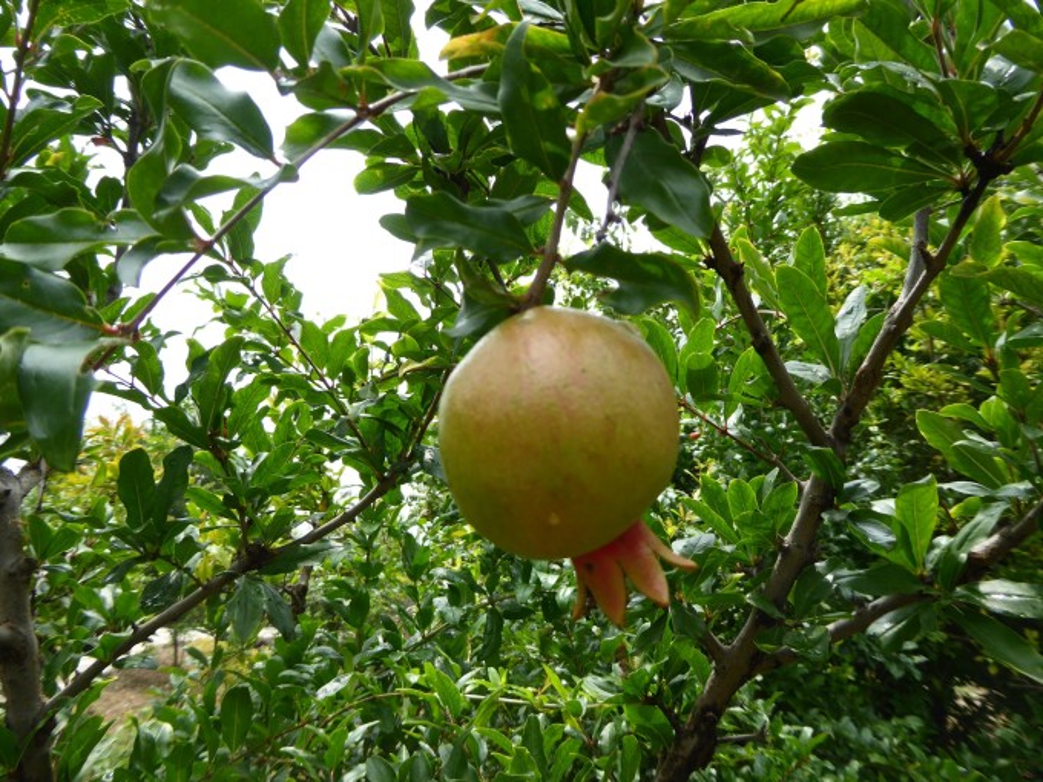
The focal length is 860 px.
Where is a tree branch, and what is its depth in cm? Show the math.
Position in the image: (273, 184)
Edge pixels: (101, 359), (482, 65)
Span in the image = sqrt((482 - 101)**2 + (359 - 65)**2) = 481 px
Physical span ~ 14.7 cm
Distance = focal length * physical span / span in the image = 860 * 14.7 / 481 = 26.3 cm
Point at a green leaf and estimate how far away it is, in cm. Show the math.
Position in the image: (533, 111)
Edge pixels: (511, 34), (554, 180)
Span in the image = sqrt((554 - 511)**2 + (180 - 34)**2) = 152 px
Physical span ~ 4.4 cm
Distance = focal length * physical span / span in the image = 860 * 4.4 / 152 = 24.9 cm
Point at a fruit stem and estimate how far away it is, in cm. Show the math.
Position in the image: (554, 230)
Edge pixels: (529, 308), (582, 134)
Span in the image = sqrt((582 - 529)**2 + (308 - 134)**2) = 182 px
Physical span ~ 5.3 cm
Distance = focal length * physical span / span in the image = 860 * 5.3 / 182 = 25.0 cm
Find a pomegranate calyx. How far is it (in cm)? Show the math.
Position in the image: (623, 568)
Edge pixels: (575, 595), (672, 551)
Span in the image = sqrt((672 - 575)**2 + (595 - 551)**2) = 107 px
Physical span ~ 3.3 cm
Distance = focal length * physical span / span in the image = 860 * 3.3 / 107 = 26.5 cm
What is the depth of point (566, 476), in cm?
21.9
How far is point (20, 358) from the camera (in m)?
0.222
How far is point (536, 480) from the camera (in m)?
0.220
